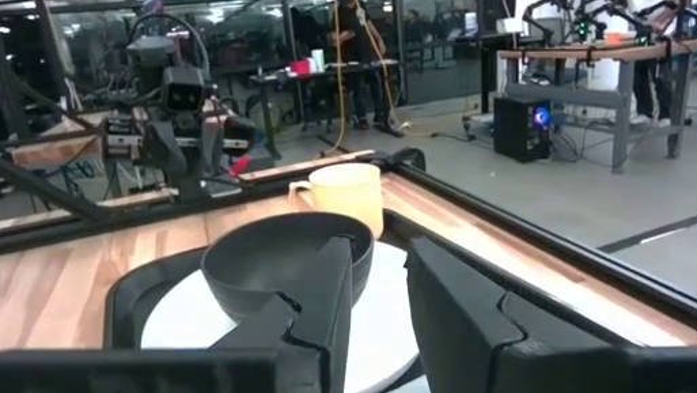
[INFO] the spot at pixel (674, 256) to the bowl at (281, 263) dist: 224.5 cm
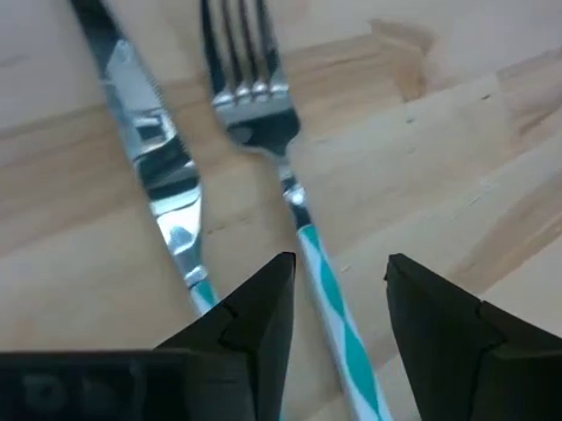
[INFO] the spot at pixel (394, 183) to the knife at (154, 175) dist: 9.3 cm
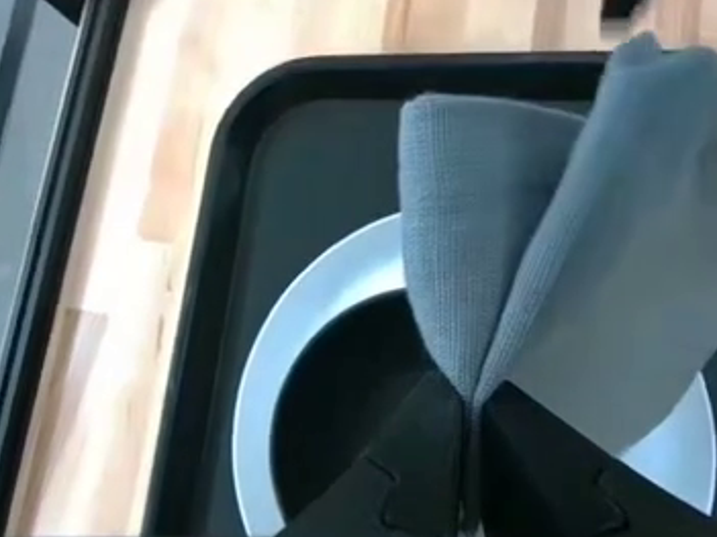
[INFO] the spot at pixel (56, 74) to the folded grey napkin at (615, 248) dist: 195.8 cm
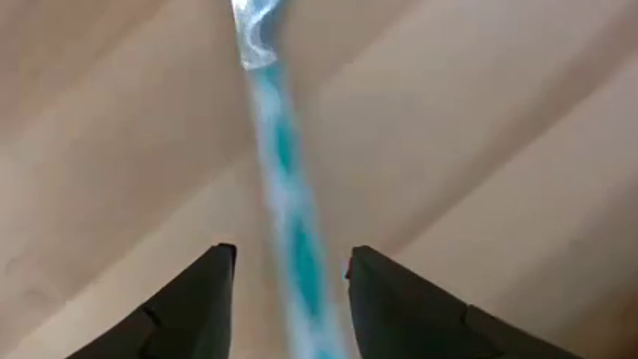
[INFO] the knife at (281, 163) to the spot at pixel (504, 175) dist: 5.9 cm
